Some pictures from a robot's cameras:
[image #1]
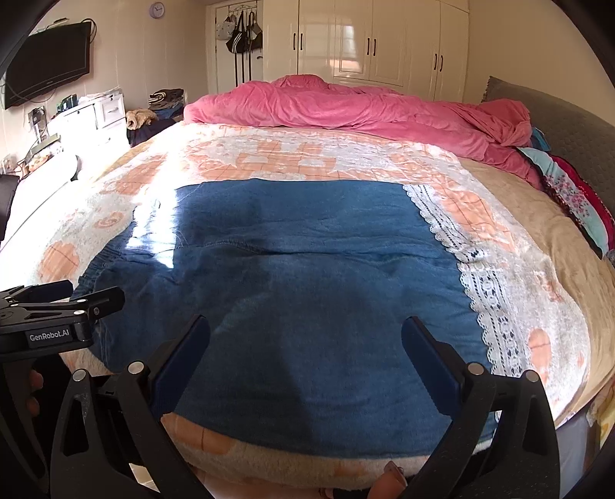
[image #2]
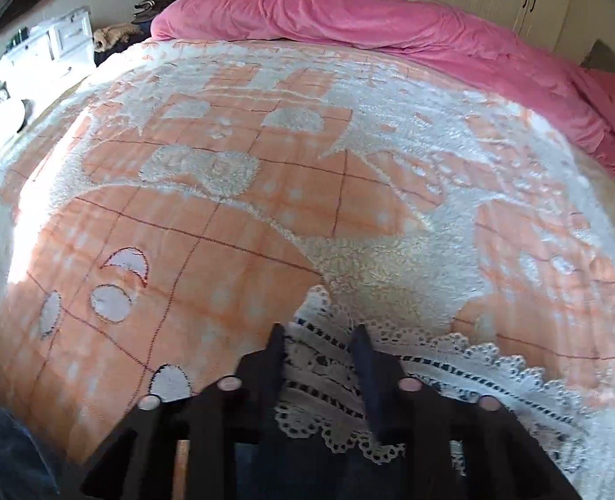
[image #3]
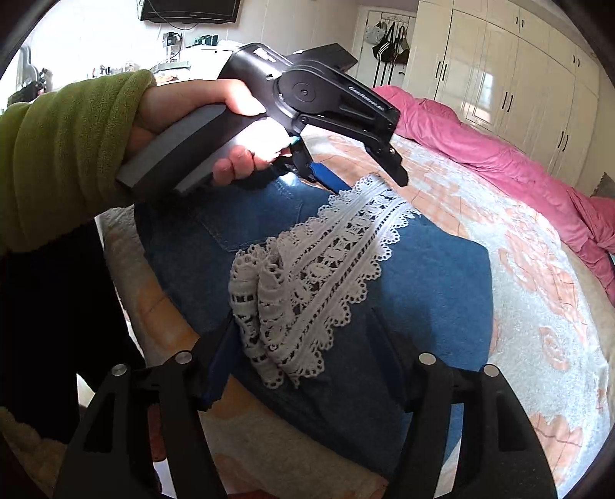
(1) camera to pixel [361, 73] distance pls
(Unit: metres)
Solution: 2.635 m.
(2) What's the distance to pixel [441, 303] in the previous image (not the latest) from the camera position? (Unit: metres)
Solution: 0.133 m.
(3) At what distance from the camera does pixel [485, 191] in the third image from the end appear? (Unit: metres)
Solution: 0.445 m.
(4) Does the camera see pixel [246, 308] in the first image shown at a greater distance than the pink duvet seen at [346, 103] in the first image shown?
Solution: No.
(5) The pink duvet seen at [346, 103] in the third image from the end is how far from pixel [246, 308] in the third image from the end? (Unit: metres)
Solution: 0.812 m.
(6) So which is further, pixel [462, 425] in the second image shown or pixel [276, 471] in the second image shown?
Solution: Pixel [276, 471] in the second image shown.
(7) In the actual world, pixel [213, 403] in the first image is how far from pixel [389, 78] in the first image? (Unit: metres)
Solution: 2.956 m.
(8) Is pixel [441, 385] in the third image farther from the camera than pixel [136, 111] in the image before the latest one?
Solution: No.
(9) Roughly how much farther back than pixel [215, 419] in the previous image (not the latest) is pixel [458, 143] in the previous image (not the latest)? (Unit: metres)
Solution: 0.168 m.
